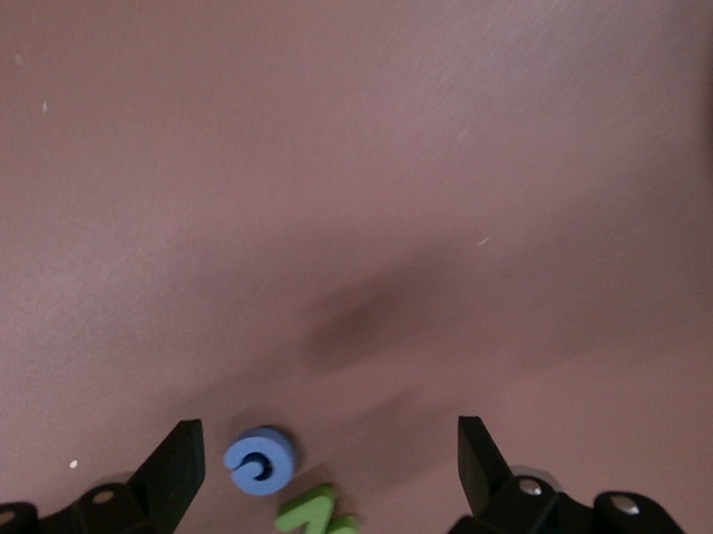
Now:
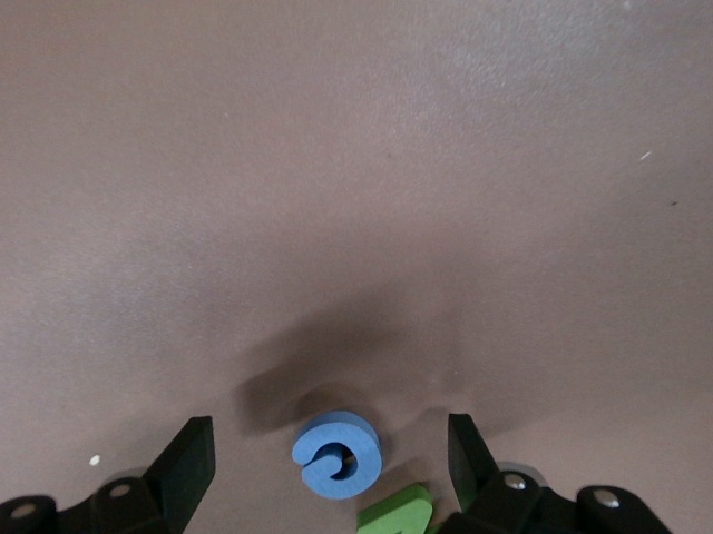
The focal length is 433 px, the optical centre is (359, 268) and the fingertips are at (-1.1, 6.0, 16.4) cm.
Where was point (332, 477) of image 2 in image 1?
[254, 479]
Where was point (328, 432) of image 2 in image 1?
[251, 444]
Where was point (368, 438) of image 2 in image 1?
[281, 450]
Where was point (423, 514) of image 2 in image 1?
[325, 508]
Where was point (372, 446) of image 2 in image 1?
[284, 456]
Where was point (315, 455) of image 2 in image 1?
[242, 461]
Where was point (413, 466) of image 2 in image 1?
[320, 471]
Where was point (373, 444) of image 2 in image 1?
[285, 454]
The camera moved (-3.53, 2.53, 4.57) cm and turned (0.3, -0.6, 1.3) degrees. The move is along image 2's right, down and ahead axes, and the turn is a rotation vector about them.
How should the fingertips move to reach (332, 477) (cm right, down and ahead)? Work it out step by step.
Same point in image 1: (254, 479)
Lens distortion: small
Corrected for the turn = (254, 479) rotated by (-0.3, 0.6, -1.3) degrees = (263, 484)
Shift in x = 263 − 332 = -69 px
Pixels from centre = 263 − 359 = -96 px
Depth = (focal length × move right − pixels from centre × move ahead) ÷ shift = (433 × (-3.53) − (-96) × 4.57) ÷ (-69) = (-1528.49 − (-438.72)) ÷ (-69) = -1089.77 ÷ (-69) = 15.8 cm
Right of the camera = (x − centre x) × depth ÷ focal length = (332 − 359) × 15.8 ÷ 433 = -1.0 cm
Down from the camera = (y − centre y) × depth ÷ focal length = (477 − 268) × 15.8 ÷ 433 = 7.6 cm
From the fingertips = (right, down, depth) − fingertips = (-1.0, 7.6, 15.8) − (-1.1, 6.0, 16.4) = (0.1, 1.6, -0.6) cm
Would closing now pinch that exact spot? maybe
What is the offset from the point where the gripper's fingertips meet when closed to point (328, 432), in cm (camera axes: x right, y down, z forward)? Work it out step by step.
Same point in image 1: (251, 444)
Lens distortion: small
Corrected for the turn = (251, 444) rotated by (-0.3, 0.6, -1.3) degrees = (260, 449)
Shift in x = 260 − 328 = -68 px
Pixels from centre = 260 − 359 = -99 px
Depth = (focal length × move right − pixels from centre × move ahead) ÷ shift = (433 × (-3.53) − (-99) × 4.57) ÷ (-68) = (-1528.49 − (-452.43)) ÷ (-68) = -1076.06 ÷ (-68) = 15.8 cm
Right of the camera = (x − centre x) × depth ÷ focal length = (328 − 359) × 15.8 ÷ 433 = -1.1 cm
Down from the camera = (y − centre y) × depth ÷ focal length = (432 − 268) × 15.8 ÷ 433 = 6.0 cm
From the fingertips = (right, down, depth) − fingertips = (-1.1, 6.0, 15.8) − (-1.1, 6.0, 16.4) = (0.0, 0.0, -0.6) cm
Would closing now pinch that exact spot? yes
